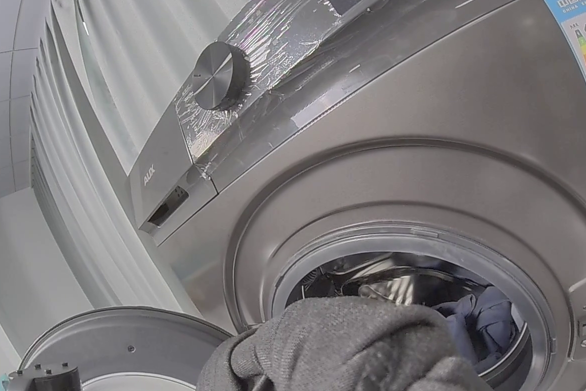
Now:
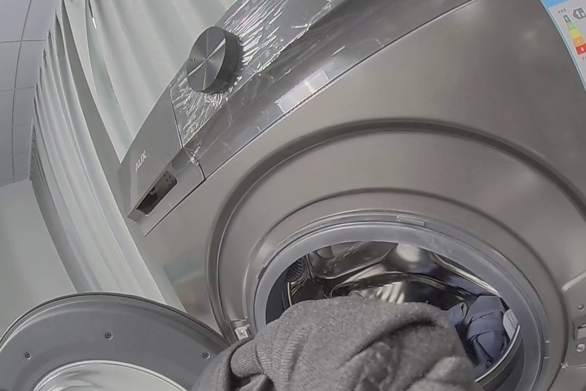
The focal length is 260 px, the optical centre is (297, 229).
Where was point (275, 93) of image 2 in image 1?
[287, 110]
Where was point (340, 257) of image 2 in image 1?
[350, 254]
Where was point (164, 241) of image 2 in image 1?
[178, 252]
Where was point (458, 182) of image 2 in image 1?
[469, 194]
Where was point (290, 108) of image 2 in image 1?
[302, 125]
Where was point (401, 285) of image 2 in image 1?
[409, 279]
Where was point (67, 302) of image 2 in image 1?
[88, 318]
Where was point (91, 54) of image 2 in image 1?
[85, 60]
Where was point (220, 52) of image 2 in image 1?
[227, 68]
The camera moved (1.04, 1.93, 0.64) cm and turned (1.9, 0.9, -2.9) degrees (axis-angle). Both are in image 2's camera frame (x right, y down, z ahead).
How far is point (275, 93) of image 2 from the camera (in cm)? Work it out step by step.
Same point in image 1: (287, 110)
Lens distortion: too large to triangulate
Estimated depth ≈ 18.6 cm
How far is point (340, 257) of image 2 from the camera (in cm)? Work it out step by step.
Same point in image 1: (350, 254)
Lens distortion: small
With the camera's turn undone = (350, 254) rotated by (-1.9, -0.9, 2.9) degrees = (344, 265)
Parallax in y = 265 − 257 = 8 px, too small to triangulate
Estimated depth ≈ 56.8 cm
